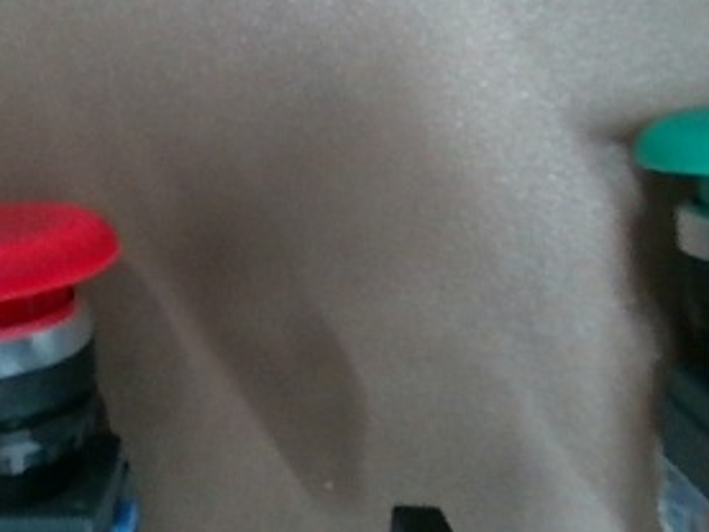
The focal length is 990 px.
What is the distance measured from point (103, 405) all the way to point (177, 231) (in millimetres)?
30

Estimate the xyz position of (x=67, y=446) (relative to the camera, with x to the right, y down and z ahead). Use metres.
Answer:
(-0.040, 0.025, 0.136)

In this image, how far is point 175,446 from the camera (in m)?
0.161

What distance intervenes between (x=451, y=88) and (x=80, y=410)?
0.237 feet

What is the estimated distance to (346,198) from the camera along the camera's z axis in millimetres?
154

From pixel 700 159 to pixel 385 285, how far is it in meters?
0.049

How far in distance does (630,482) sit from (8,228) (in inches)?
4.08

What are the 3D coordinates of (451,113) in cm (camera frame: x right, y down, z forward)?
(1.4, -2.3, 15.3)

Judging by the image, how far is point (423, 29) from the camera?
15.0cm

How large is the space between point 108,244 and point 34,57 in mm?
34

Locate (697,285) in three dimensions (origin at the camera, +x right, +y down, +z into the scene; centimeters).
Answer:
(4.4, 0.2, 14.1)

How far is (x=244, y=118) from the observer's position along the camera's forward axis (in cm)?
15.0

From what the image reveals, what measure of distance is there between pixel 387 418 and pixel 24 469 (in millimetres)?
58

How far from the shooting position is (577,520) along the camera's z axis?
168 millimetres

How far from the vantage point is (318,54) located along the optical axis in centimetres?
14.9

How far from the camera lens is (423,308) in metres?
0.159

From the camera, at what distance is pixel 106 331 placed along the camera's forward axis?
0.156 m

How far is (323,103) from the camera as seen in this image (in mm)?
151
